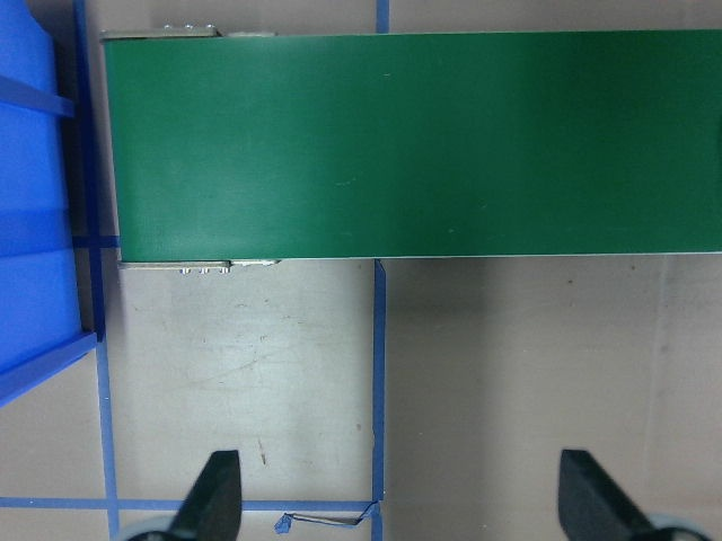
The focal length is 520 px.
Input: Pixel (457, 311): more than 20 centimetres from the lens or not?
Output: yes
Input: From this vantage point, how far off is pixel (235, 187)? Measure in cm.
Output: about 36.5 centimetres
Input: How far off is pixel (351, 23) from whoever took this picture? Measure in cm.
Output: about 41.0 centimetres
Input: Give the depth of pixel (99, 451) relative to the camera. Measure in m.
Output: about 0.462 metres
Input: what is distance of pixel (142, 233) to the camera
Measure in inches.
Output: about 14.5 inches
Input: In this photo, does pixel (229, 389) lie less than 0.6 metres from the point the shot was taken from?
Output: yes
